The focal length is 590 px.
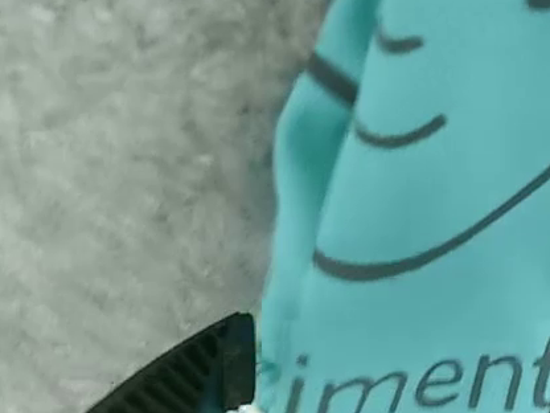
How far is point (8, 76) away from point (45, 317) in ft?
0.196

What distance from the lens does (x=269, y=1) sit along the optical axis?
0.388 ft

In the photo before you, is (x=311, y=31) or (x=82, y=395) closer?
(x=311, y=31)

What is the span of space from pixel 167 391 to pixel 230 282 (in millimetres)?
44

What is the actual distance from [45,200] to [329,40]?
73mm

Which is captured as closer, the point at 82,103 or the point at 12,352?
the point at 82,103

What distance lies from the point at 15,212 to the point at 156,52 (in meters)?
0.051

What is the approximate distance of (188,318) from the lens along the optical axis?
0.149 metres

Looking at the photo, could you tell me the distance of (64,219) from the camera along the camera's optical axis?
5.51 inches

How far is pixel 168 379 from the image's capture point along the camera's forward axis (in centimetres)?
10.7

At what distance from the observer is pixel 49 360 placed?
15.7cm

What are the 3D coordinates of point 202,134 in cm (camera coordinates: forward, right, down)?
(12.9, -1.5, -1.5)

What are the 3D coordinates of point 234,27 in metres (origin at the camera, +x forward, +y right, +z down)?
(0.120, -0.008, -0.035)

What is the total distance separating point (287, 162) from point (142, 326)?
6.0 centimetres

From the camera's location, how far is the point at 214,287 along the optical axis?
0.145 meters

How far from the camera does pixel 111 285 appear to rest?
0.481 feet

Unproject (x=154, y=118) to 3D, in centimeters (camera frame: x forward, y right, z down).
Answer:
(12.9, -2.6, -1.9)

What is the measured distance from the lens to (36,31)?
0.407 ft

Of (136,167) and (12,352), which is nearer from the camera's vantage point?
(136,167)

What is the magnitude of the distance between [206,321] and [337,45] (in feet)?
0.242

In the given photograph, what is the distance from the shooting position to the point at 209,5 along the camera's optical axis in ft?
0.391
